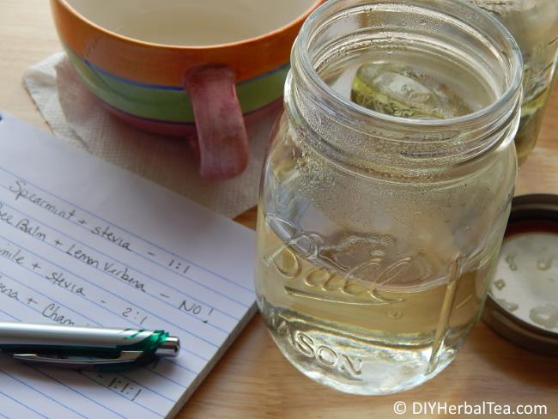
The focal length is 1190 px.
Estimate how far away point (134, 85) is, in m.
0.494
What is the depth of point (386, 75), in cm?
46.1
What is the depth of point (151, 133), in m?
0.541
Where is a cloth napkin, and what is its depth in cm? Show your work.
Pixel: (142, 145)
Opposite edges: (23, 81), (257, 189)
Size in the image = sqrt((257 - 23)^2 + (189 - 81)^2) = 258 px
True size ≈ 11.8 cm
Depth = focal length * true size / size in the image = 1190 * 11.8 / 258 = 54.4 cm
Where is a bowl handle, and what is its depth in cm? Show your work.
Pixel: (217, 122)
Opposite edges: (208, 65), (227, 178)
Size in the image = sqrt((227 - 208)^2 + (178 - 65)^2) = 115 px
True size ≈ 4.6 cm
Depth = focal length * true size / size in the image = 1190 * 4.6 / 115 = 47.6 cm
